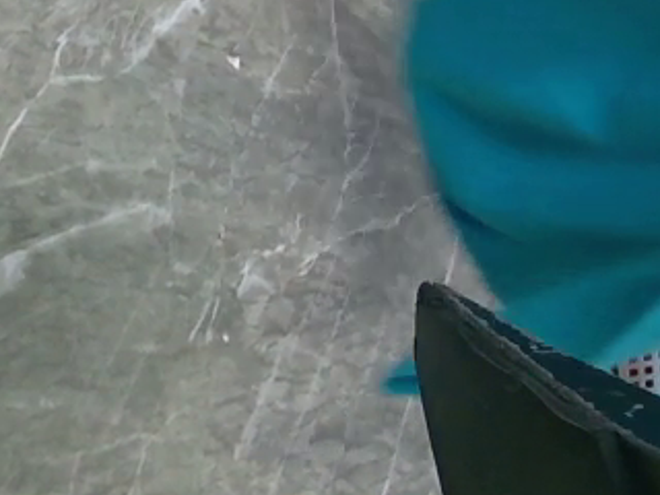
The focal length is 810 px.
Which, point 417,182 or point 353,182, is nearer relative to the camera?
point 353,182

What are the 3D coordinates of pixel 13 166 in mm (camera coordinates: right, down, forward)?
(-142, -36, 347)

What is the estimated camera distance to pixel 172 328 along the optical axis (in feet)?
1.29

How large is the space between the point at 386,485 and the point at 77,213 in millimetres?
243

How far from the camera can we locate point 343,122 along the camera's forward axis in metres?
0.52

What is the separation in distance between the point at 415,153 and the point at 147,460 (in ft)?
0.95

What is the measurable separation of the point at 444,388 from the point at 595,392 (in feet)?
0.13

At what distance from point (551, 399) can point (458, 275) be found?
482 millimetres

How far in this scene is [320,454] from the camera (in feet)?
1.47

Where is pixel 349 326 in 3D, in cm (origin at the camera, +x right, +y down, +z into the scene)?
(1.0, 4.6, 48.4)

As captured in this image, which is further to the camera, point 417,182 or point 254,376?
point 417,182

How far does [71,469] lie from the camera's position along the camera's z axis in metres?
0.34

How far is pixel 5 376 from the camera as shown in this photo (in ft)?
1.07

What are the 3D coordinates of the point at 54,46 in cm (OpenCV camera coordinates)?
(-13.3, -9.7, 37.3)

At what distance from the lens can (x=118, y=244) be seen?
0.38m

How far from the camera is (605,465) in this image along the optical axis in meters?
0.08

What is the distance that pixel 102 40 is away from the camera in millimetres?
394

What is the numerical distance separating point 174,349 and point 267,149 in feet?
0.44

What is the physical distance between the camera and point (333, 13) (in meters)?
0.53

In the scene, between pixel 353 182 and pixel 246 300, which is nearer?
pixel 246 300

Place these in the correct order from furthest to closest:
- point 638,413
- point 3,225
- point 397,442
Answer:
point 397,442, point 3,225, point 638,413

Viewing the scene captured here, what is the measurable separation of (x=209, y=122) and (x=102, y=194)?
0.08 metres

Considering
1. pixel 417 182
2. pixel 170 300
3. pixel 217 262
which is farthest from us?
pixel 417 182
